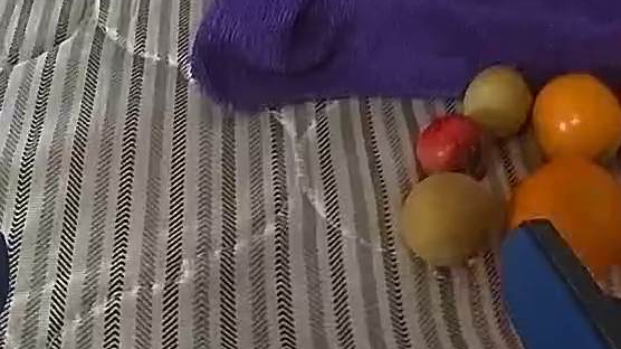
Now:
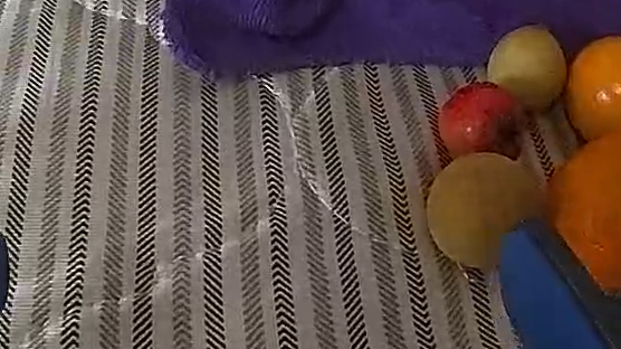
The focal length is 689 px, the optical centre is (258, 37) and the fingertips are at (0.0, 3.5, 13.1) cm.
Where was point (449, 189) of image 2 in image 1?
[421, 201]
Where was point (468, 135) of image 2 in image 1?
[440, 158]
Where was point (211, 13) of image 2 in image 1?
[229, 57]
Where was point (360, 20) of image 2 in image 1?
[354, 63]
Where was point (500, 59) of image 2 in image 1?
[473, 95]
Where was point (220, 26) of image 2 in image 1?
[236, 67]
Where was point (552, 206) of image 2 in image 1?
[510, 217]
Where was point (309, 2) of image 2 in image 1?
[311, 48]
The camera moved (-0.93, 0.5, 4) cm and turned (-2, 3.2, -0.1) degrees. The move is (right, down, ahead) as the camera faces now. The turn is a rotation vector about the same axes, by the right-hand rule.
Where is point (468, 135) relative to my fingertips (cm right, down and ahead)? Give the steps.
In image 1: (440, 158)
Lens distortion: small
With the camera's turn undone = (440, 158) rotated by (2, -3.2, 0.1) degrees = (398, 132)
Disparity in x = 398 − 468 = -70 px
Pixels from centre = 398 − 258 = 140 px
Depth = (focal length × move right − pixels from centre × move ahead) / disparity = (689 × (-0.93) − 140 × 4) / (-70) = (-640.77 − 560) / (-70) = -1200.77 / (-70) = 17.2 cm
Right of the camera ≈ 5.4 cm
Down from the camera ≈ 2.5 cm
From the fingertips = (right, down, depth) − fingertips = (5.4, 2.5, 17.2) − (0.0, 3.5, 13.1) = (5.4, -1.0, 4.1) cm
Is that point where the fingertips would close? no
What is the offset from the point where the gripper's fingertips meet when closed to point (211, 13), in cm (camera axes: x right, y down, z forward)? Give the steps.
In image 1: (229, 57)
Lens distortion: small
With the camera's turn undone = (229, 57) rotated by (2, -3.2, 0.1) degrees = (190, 33)
Disparity in x = 190 − 211 = -21 px
Pixels from centre = 190 − 258 = -68 px
Depth = (focal length × move right − pixels from centre × move ahead) / disparity = (689 × (-0.93) − (-68) × 4) / (-21) = (-640.77 − (-272)) / (-21) = -368.77 / (-21) = 17.6 cm
Right of the camera = (x − centre x) × depth / focal length = (211 − 258) × 17.6 / 689 = -1.2 cm
Down from the camera = (y − centre y) × depth / focal length = (13 − 37) × 17.6 / 689 = -0.6 cm
From the fingertips = (right, down, depth) − fingertips = (-1.2, -0.6, 17.6) − (0.0, 3.5, 13.1) = (-1.2, -4.1, 4.5) cm
Is that point where the fingertips would close? no
